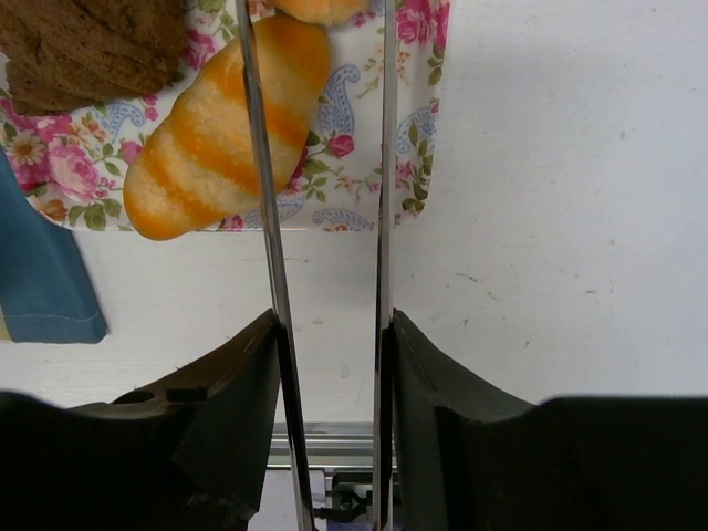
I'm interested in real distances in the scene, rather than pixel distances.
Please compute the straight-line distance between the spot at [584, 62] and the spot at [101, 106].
Approx. 238 millimeters
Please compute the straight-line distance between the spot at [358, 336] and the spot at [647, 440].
Approx. 272 millimeters
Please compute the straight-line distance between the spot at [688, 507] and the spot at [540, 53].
Approx. 222 millimeters
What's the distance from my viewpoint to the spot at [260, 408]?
Approx. 104 millimeters
